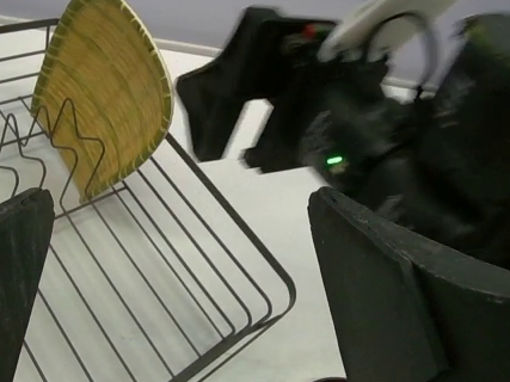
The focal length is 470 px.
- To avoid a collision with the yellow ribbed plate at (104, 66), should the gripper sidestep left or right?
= right
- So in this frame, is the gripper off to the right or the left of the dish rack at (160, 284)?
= right
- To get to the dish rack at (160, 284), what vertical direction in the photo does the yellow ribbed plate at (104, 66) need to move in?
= down
